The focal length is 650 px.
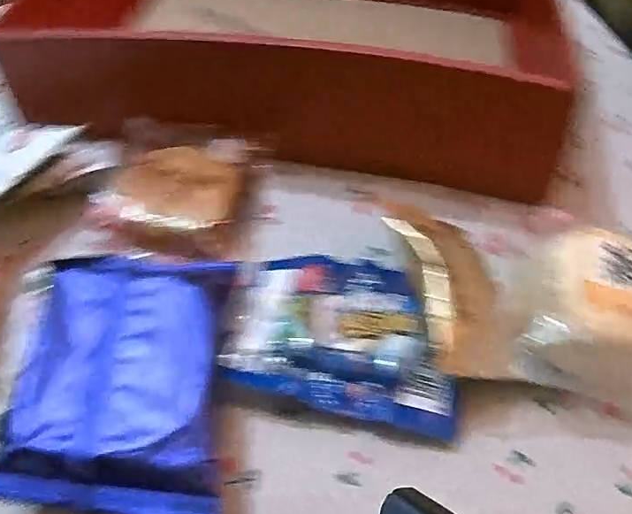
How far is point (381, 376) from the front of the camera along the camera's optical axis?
0.226 meters

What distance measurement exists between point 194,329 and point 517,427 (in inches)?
4.74

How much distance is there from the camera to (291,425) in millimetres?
226

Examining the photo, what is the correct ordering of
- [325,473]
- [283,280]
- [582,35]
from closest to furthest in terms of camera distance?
1. [325,473]
2. [283,280]
3. [582,35]

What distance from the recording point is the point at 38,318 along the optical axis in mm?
218

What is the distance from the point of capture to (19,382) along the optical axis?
20.3 centimetres

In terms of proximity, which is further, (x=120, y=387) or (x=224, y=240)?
(x=224, y=240)

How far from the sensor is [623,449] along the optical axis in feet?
0.721

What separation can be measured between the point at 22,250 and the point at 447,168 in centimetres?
19.6

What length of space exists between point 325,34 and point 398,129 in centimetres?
13.6

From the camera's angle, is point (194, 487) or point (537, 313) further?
point (537, 313)

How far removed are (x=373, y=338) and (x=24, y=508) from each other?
0.451 feet

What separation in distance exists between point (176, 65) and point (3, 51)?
9.2 centimetres

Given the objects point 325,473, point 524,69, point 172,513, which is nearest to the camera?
point 172,513

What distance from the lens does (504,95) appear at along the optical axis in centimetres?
25.5

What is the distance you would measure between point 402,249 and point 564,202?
105 millimetres

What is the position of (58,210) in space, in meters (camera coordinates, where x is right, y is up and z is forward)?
(-0.120, 0.024, 0.294)

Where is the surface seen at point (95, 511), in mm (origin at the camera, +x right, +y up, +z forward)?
(-68, -80, 189)

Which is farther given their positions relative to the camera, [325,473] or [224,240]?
[224,240]

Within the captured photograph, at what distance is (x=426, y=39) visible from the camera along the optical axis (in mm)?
383

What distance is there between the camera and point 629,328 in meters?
0.208

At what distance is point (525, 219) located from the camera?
0.953ft

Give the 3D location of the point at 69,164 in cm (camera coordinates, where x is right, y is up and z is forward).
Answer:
(-11.2, 4.5, 28.9)
